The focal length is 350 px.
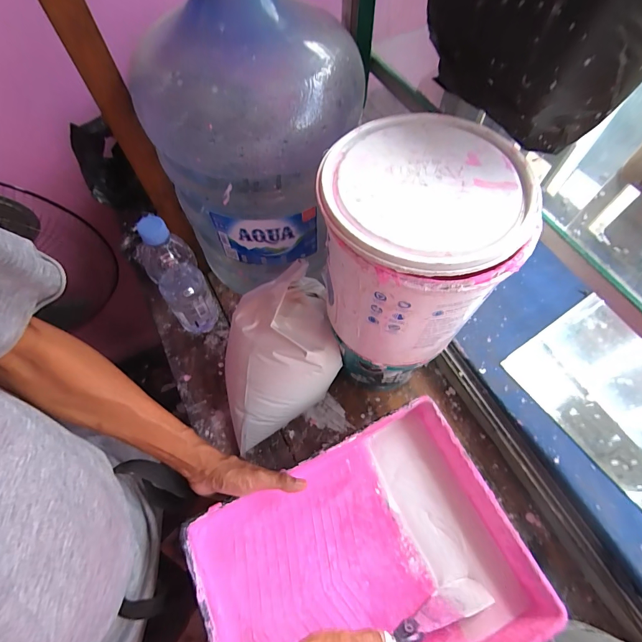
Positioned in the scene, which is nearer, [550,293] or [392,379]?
[392,379]

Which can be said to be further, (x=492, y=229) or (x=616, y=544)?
(x=616, y=544)

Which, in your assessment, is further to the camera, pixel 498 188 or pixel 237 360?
pixel 237 360

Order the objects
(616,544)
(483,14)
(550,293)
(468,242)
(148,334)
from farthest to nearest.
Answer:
1. (148,334)
2. (550,293)
3. (616,544)
4. (483,14)
5. (468,242)

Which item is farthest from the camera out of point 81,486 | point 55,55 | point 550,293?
point 550,293

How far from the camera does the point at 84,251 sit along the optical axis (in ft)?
2.391

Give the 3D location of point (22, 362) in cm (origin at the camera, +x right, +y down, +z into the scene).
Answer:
(-26.6, 3.7, 31.4)

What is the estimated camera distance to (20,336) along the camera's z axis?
30.0cm

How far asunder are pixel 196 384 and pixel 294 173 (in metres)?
0.379

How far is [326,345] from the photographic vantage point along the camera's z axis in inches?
19.41

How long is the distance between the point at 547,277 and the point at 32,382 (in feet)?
2.576

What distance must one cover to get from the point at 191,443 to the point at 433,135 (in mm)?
400

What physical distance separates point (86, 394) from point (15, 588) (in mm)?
157

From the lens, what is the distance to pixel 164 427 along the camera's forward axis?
38.1 centimetres

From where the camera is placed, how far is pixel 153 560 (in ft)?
1.383

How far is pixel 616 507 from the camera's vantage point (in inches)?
18.03

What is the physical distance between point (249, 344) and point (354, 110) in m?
0.321

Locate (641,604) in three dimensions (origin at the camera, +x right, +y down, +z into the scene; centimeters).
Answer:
(37.1, 32.9, 40.9)

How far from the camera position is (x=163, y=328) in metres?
0.637

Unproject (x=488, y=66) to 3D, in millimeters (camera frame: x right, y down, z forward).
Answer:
(161, -246, 340)

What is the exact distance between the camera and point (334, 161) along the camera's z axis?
1.026 feet

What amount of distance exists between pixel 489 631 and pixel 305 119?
0.609 m

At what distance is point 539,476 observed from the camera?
1.590 ft
